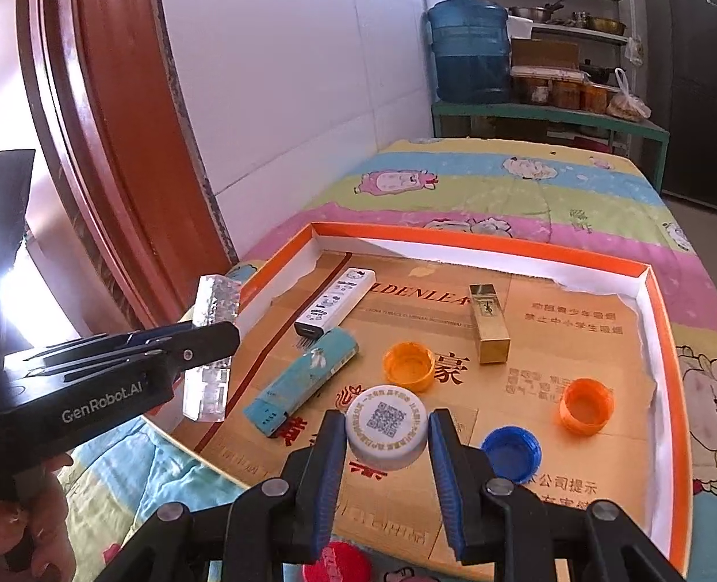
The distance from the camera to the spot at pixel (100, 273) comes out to 40 cm.
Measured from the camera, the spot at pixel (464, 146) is 60 cm away.
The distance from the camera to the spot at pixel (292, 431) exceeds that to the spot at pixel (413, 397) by 7 cm.
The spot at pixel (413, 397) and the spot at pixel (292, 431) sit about 10 cm from each other.
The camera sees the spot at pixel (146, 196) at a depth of 28 cm.
